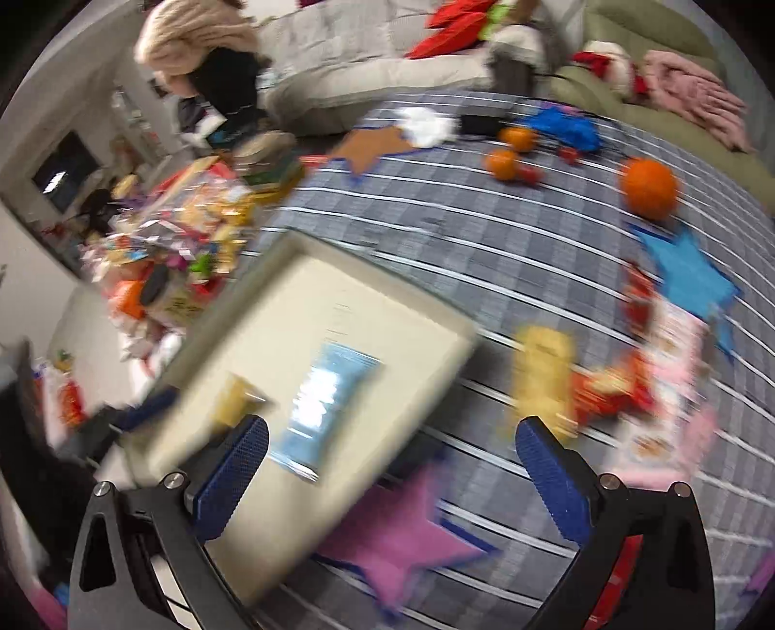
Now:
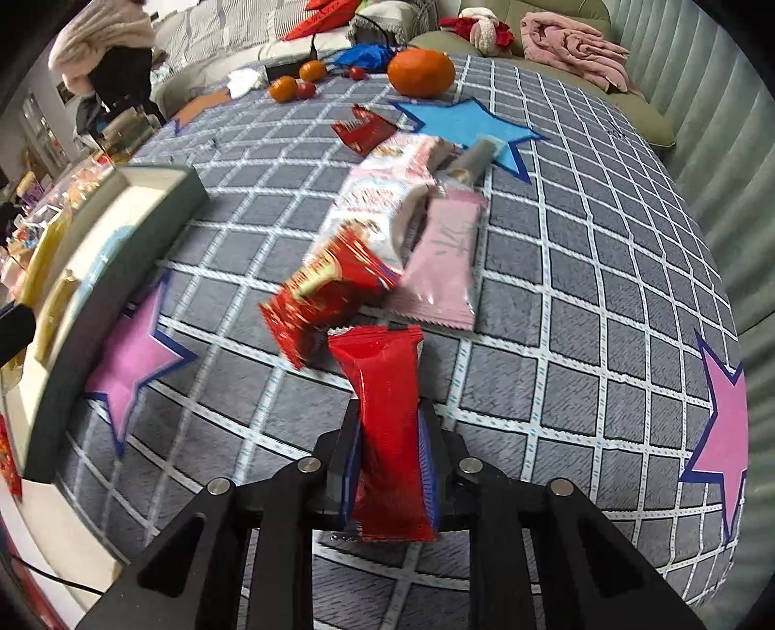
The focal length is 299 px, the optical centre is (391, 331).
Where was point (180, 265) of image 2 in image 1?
[460, 442]
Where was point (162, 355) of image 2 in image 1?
[454, 546]
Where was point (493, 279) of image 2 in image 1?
[704, 481]
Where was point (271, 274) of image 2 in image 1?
hidden
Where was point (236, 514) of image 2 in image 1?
on the gripper
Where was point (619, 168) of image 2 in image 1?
out of view
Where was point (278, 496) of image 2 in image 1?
on the gripper
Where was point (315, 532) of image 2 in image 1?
out of view
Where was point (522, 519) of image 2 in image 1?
on the gripper
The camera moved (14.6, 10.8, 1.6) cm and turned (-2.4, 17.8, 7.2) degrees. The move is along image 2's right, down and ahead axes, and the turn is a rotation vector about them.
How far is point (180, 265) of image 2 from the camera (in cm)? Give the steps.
Same point in image 1: (460, 442)
Lens distortion: too large to triangulate
Depth by eye ≈ 17.0 cm
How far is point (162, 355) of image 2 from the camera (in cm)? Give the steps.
Same point in image 1: (454, 546)
Lens distortion: too large to triangulate
Depth by eye ≈ 14.3 cm
